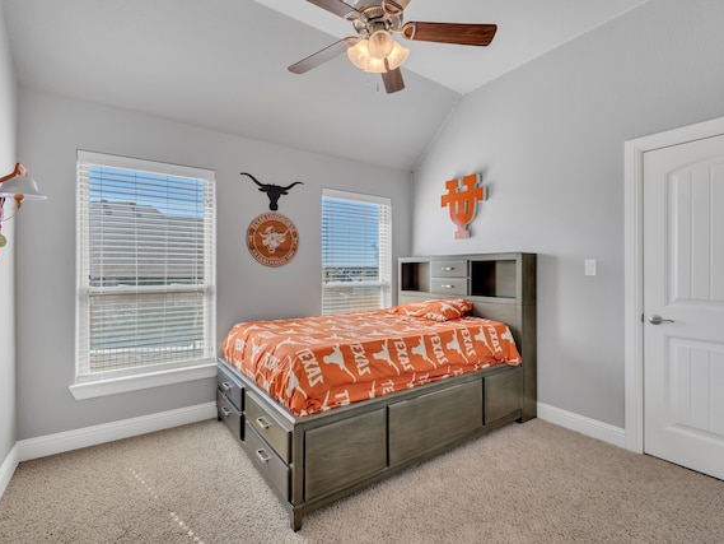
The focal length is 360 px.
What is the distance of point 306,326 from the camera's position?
284cm

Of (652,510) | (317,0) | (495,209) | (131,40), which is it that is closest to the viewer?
(317,0)

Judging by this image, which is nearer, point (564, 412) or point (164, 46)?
point (164, 46)

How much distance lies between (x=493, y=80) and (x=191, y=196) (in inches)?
113

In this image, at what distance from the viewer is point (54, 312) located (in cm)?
246

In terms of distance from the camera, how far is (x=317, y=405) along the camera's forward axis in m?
1.85

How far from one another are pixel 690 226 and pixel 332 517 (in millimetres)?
2679

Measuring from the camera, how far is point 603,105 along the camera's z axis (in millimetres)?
2633

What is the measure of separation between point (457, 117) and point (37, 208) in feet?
11.8

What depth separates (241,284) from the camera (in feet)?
10.3

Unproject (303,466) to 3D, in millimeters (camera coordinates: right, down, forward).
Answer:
(-288, 957, 1779)

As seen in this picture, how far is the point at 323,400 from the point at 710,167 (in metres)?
2.62

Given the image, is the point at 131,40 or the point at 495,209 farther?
the point at 495,209

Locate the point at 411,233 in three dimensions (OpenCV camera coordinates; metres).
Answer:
(0.59, -0.46, 4.34)

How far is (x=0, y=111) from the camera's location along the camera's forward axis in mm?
1999

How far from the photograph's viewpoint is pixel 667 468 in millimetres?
2260

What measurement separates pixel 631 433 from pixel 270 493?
2.40 metres

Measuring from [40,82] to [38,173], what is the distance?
59cm

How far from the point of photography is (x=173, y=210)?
9.47ft

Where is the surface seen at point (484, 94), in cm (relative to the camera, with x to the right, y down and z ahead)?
(116, -167, 344)

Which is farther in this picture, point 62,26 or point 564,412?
point 564,412

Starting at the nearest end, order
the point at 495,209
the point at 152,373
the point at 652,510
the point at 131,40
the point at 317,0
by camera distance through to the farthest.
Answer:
the point at 317,0 < the point at 652,510 < the point at 131,40 < the point at 152,373 < the point at 495,209

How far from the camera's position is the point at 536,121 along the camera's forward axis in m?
3.04
